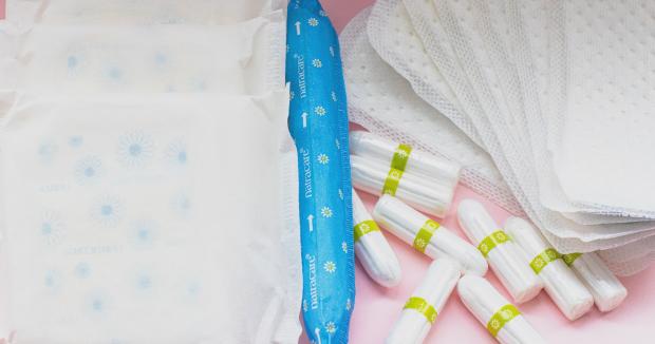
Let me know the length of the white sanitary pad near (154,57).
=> around 98mm
